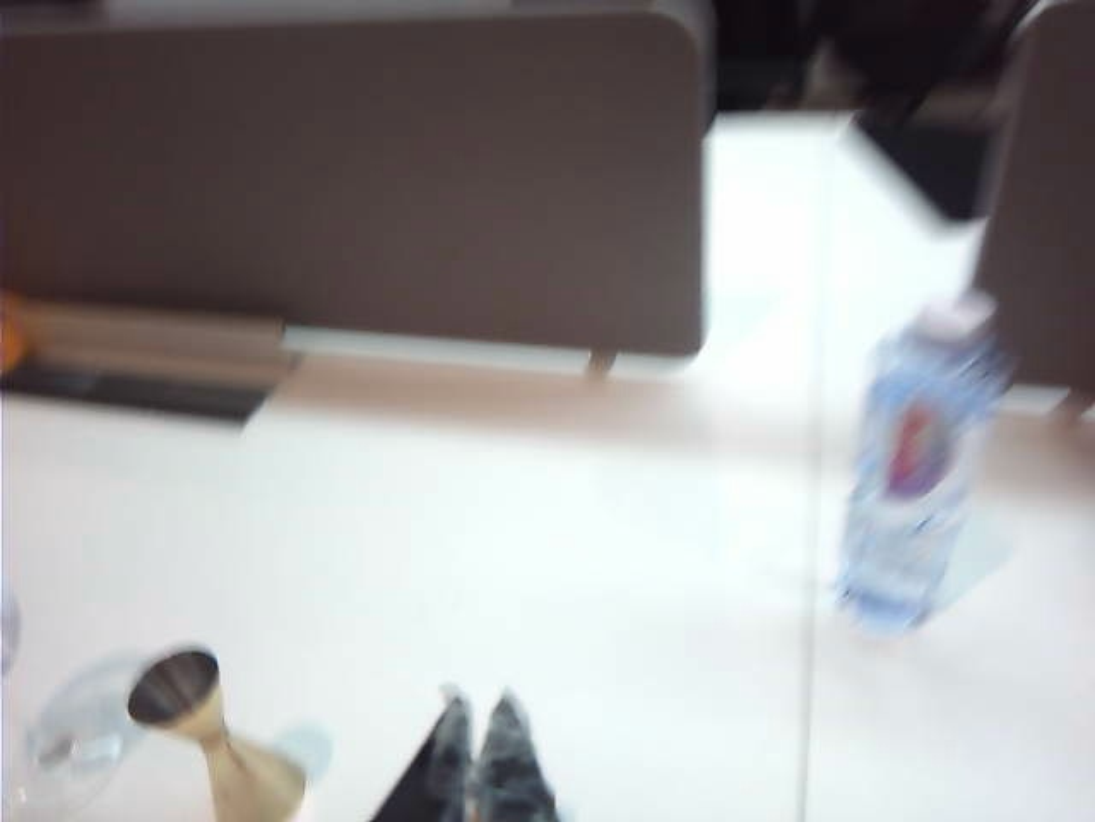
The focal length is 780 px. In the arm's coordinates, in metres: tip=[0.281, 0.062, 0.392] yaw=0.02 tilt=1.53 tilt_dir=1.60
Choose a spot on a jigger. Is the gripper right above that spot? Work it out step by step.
Jigger: pixel (214, 742)
Spot straight below the gripper: below the image
Gap right in the image ≈ -0.194 m
Gap up in the image ≈ 0.175 m
Image right, in the arm's axes = (cos(yaw), sin(yaw)) = (cos(0.02), sin(0.02)) = (1.000, 0.020)
Image up, in the arm's axes = (-sin(yaw), cos(yaw)) = (-0.020, 1.000)
Move = gap right × image right + gap up × image up = -0.194 × (1.000, 0.020) + 0.175 × (-0.020, 1.000) = (-0.198, 0.171) m
New position = tip + move = (0.281, 0.062) + (-0.198, 0.171) = (0.083, 0.233) m
Length of the move = √((-0.198)² + 0.171²) = 0.262 m
Lined up (within 0.02 m)? 0.262 ≥ 0.02, so no
